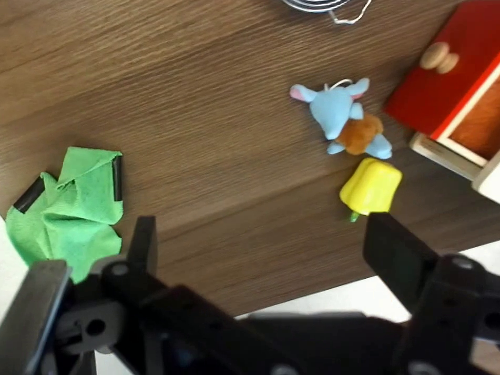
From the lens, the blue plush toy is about 35 cm away.
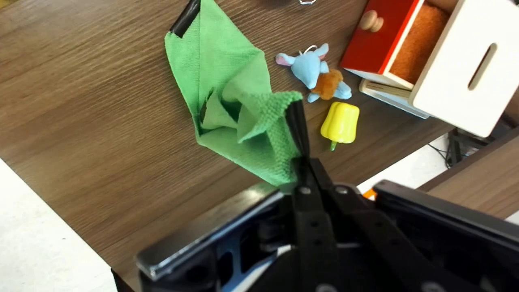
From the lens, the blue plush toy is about 39 cm away.
